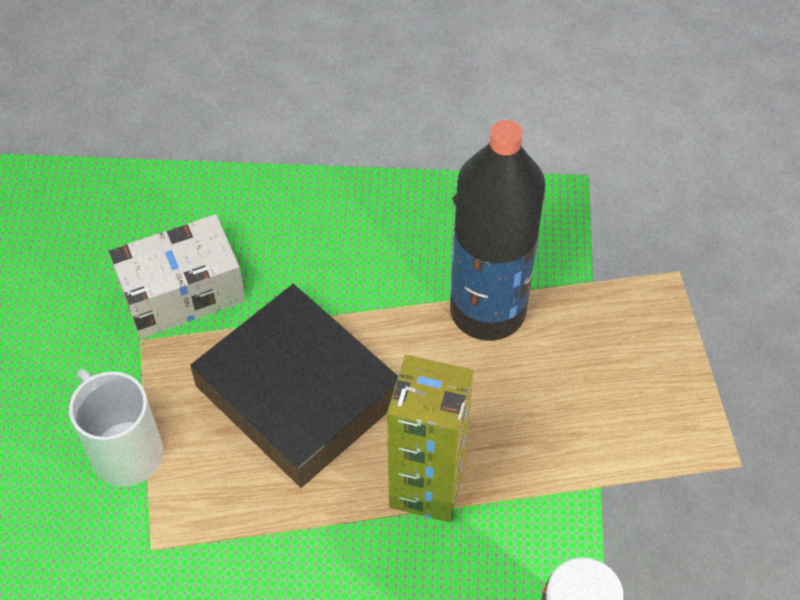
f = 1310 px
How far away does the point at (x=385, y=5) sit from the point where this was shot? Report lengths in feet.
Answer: 9.2 ft.
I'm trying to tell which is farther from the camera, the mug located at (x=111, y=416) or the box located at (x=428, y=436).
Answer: The mug.
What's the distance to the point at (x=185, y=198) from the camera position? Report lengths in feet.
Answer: 5.2 ft.
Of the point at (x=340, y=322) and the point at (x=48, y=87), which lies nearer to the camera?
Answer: The point at (x=340, y=322).
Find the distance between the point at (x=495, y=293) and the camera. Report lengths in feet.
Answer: 4.6 ft.
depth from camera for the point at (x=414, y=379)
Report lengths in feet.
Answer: 4.0 ft.
